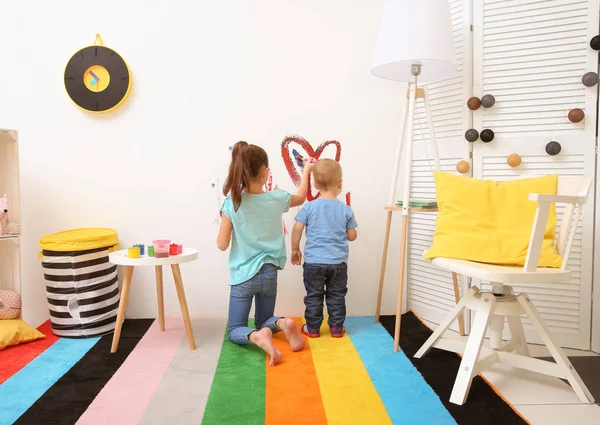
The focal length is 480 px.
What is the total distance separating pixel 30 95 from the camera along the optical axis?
2752 millimetres

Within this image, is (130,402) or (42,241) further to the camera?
(42,241)

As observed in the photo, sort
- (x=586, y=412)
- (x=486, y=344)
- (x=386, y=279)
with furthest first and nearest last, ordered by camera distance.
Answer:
(x=386, y=279)
(x=486, y=344)
(x=586, y=412)

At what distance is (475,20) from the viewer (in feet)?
8.33

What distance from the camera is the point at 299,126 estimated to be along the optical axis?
9.36 ft

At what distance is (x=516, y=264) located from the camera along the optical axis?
1926 millimetres

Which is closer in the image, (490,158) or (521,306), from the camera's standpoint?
(521,306)

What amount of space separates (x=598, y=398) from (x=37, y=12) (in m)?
3.31

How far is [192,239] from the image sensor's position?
2.85 meters

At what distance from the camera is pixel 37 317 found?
279cm

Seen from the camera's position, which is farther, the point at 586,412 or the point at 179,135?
the point at 179,135

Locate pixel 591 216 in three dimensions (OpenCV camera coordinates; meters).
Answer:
(1.42, 0.02, 2.36)

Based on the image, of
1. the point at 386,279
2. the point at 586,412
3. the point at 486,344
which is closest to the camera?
the point at 586,412

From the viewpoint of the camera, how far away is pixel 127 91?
273 centimetres

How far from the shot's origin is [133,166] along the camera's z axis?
2.81 m

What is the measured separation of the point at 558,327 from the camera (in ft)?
7.98

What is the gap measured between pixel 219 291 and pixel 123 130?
3.57ft

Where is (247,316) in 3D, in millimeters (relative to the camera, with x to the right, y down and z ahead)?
(-264, 523, 2438)

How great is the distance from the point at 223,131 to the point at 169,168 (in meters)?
0.38

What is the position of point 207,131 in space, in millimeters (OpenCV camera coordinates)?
(-538, -471, 2818)

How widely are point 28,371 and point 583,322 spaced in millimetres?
2567

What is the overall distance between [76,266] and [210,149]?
3.15 feet

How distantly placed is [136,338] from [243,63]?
1628 millimetres
